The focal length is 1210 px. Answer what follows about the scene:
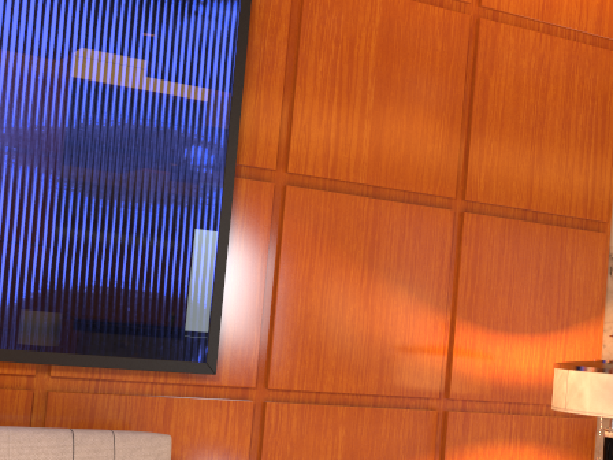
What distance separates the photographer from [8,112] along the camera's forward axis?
3998 millimetres

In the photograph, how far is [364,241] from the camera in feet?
15.2

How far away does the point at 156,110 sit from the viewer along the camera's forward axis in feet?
13.9

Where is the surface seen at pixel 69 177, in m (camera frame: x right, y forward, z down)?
(-0.78, 4.08, -0.17)

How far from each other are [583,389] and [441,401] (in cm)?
70

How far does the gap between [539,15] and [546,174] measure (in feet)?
2.19

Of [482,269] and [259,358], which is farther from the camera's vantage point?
[482,269]

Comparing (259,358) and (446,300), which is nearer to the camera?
(259,358)

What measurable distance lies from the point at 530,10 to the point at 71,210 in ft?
7.03

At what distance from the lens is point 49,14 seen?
13.3 ft

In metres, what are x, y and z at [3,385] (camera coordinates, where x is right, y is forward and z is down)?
(-0.99, 4.03, 0.51)

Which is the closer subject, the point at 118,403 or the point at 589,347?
the point at 118,403

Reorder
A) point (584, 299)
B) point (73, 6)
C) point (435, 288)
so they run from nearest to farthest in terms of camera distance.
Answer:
point (73, 6) → point (435, 288) → point (584, 299)

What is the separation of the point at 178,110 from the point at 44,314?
2.75 ft

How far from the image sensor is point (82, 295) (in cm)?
409

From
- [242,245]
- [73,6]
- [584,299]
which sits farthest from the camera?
[584,299]

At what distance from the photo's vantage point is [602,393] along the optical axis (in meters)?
4.24

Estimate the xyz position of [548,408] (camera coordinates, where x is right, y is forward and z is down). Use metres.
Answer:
(1.02, 5.05, 0.75)

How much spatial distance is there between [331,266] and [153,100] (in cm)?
92

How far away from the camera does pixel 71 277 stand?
407 cm

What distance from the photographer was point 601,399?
13.9ft

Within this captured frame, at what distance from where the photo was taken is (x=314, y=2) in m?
4.58

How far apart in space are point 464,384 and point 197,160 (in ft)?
4.72
